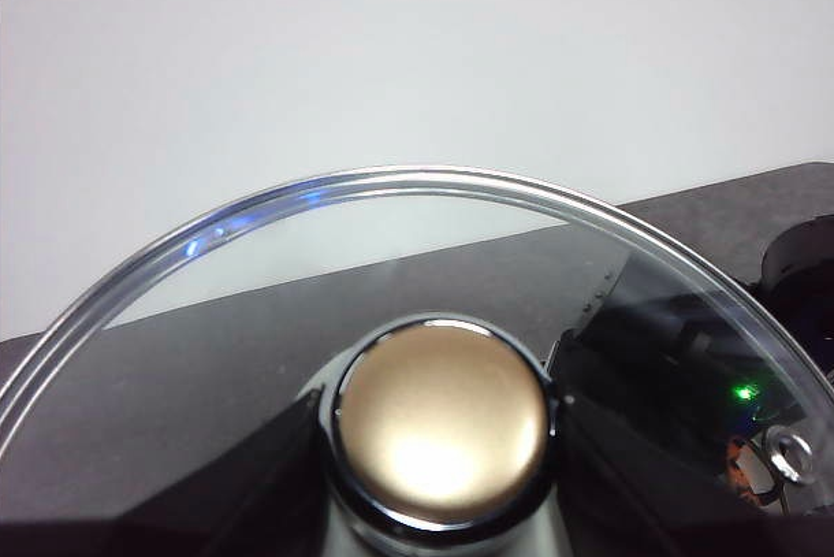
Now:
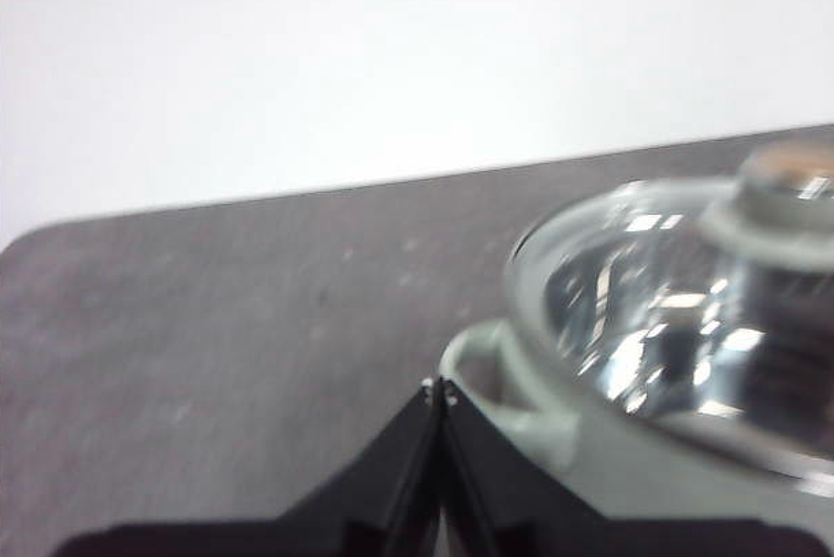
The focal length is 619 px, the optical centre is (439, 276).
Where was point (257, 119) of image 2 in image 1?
hidden
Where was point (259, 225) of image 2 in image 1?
[198, 345]
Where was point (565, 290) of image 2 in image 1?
hidden
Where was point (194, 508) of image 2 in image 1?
out of view
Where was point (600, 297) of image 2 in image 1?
hidden
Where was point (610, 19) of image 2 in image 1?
[493, 135]
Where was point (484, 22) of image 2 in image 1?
[386, 147]
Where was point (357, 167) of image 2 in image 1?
[282, 273]
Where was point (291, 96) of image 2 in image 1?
hidden
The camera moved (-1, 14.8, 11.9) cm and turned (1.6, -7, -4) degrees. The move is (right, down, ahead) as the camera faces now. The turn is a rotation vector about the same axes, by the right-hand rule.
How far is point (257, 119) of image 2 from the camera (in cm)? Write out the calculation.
In image 1: hidden, so can't triangulate
Depth ≈ 73.2 cm
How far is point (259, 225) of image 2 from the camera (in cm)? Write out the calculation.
In image 1: (198, 345)
Lens distortion: small
Without the rotation = (198, 345) rotated by (-1.6, 7, 4) degrees = (276, 346)
Shift in y = 346 - 225 = 121 px
Pixels from centre = 346 - 276 = 70 px
Depth = (focal length * move down - pixels from centre * move ahead) / shift = (619 * 14.8 - 70 * 11.9) / 121 = (9161.2 - 833) / 121 = 8328.2 / 121 = 68.8 cm
